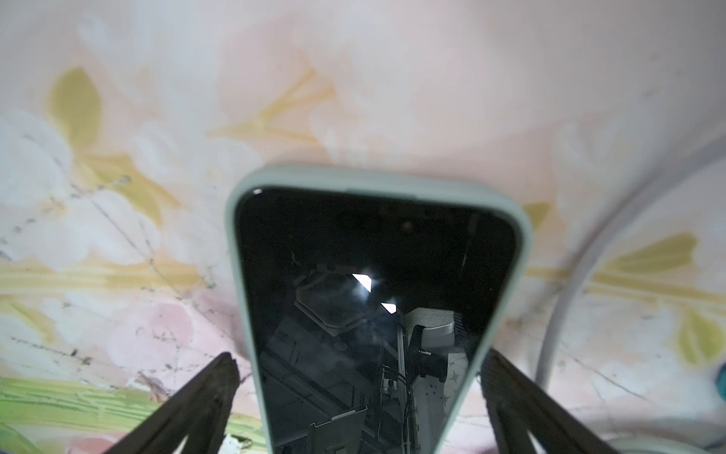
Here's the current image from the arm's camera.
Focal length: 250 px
[INFO] which closer to hand, the pale green case at (281, 175) or the phone at (379, 263): The phone
